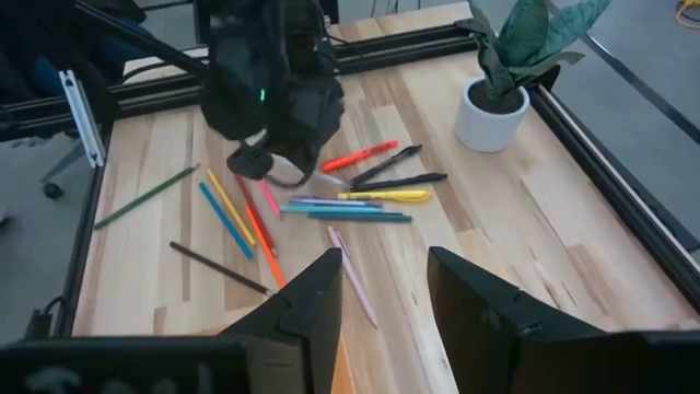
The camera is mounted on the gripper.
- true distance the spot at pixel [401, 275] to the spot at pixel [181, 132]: 44.5 centimeters
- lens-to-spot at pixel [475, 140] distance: 54.7 centimeters
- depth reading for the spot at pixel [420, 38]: 71.7 centimeters
